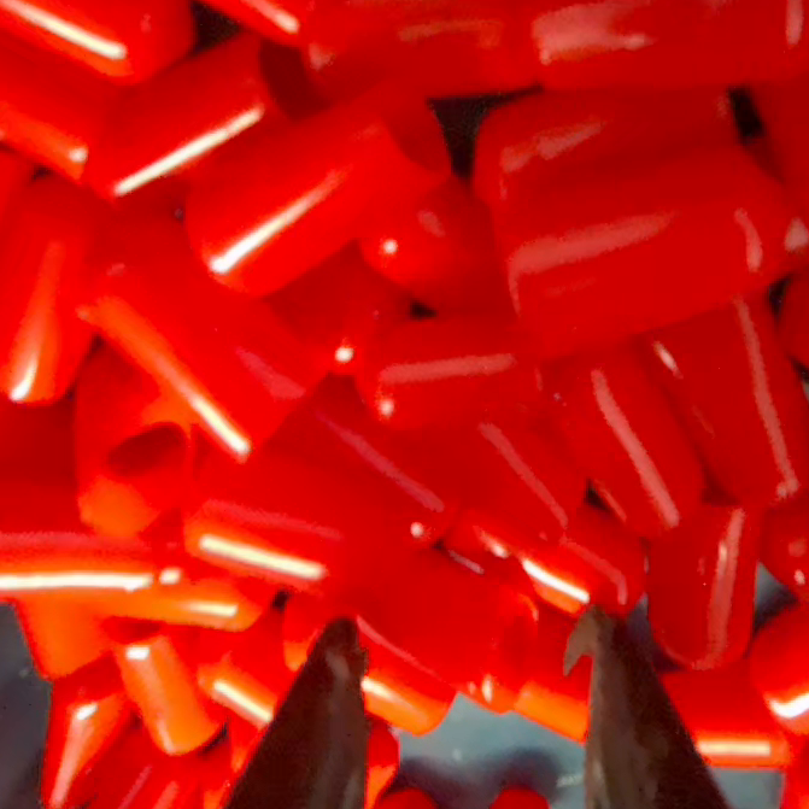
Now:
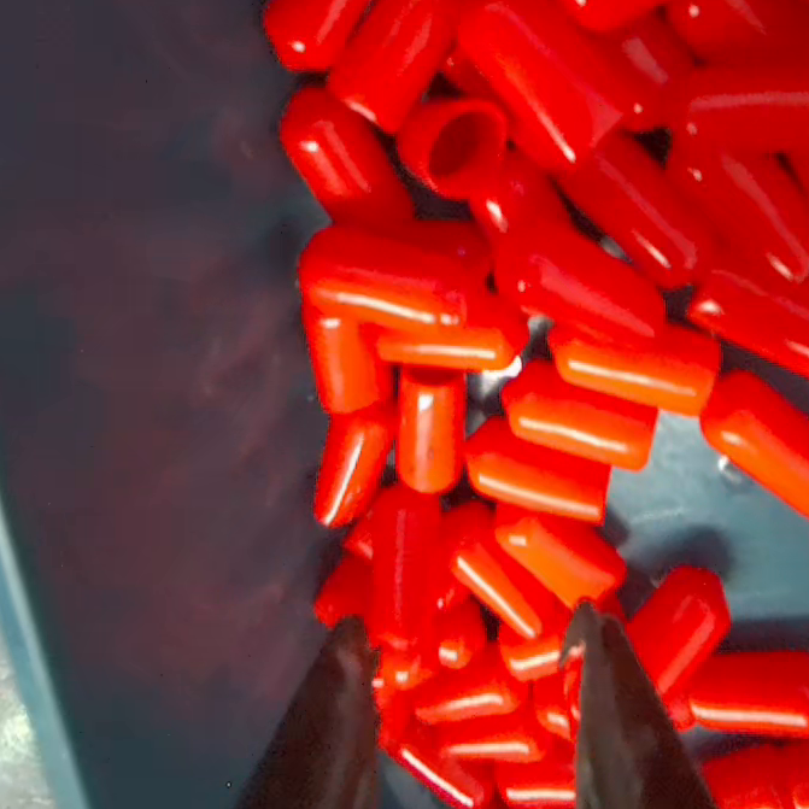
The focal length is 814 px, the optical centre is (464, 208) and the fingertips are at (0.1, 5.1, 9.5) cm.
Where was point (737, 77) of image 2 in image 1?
[437, 337]
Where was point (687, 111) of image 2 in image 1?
[379, 383]
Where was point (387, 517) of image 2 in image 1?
[136, 793]
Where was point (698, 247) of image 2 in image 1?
[442, 502]
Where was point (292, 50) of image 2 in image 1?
out of view
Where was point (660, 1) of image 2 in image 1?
[335, 250]
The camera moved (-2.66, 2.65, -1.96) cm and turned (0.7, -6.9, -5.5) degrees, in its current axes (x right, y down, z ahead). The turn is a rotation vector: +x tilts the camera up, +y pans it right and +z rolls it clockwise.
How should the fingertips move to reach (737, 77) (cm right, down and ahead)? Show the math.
In image 1: (437, 337)
Lens distortion: small
Without the rotation = (437, 337) rotated by (-0.7, 6.9, 5.5) degrees = (522, 349)
Shift in y = 349 - 77 = 272 px
Pixels from centre = 349 - 208 = 141 px
Depth = (focal length * move down - pixels from centre * move ahead) / shift = (814 * 2.65 - 141 * (-1.96)) / 272 = (2157.1 - (-276.36)) / 272 = 2433.46 / 272 = 8.9 cm
Right of the camera = (x - centre x) * depth / focal length = (737 - 464) * 8.9 / 814 = 3.0 cm
Down from the camera = (y - centre y) * depth / focal length = (77 - 208) * 8.9 / 814 = -1.4 cm
From the fingertips = (right, down, depth) - fingertips = (3.0, -1.4, 8.9) - (0.1, 5.1, 9.5) = (2.9, -6.5, -0.6) cm
If I closed now, would that point be between the fingertips? no
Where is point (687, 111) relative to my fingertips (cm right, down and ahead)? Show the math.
In image 1: (379, 383)
Lens distortion: small
Without the rotation = (379, 383) rotated by (-0.7, 6.9, 5.5) degrees = (460, 388)
Shift in y = 388 - 111 = 277 px
Pixels from centre = 388 - 208 = 180 px
Depth = (focal length * move down - pixels from centre * move ahead) / shift = (814 * 2.65 - 180 * (-1.96)) / 277 = (2157.1 - (-352.8)) / 277 = 2509.9 / 277 = 9.1 cm
Right of the camera = (x - centre x) * depth / focal length = (687 - 464) * 9.1 / 814 = 2.5 cm
Down from the camera = (y - centre y) * depth / focal length = (111 - 208) * 9.1 / 814 = -1.1 cm
From the fingertips = (right, down, depth) - fingertips = (2.5, -1.1, 9.1) - (0.1, 5.1, 9.5) = (2.4, -6.2, -0.4) cm
If I closed now, would that point be between the fingertips? no
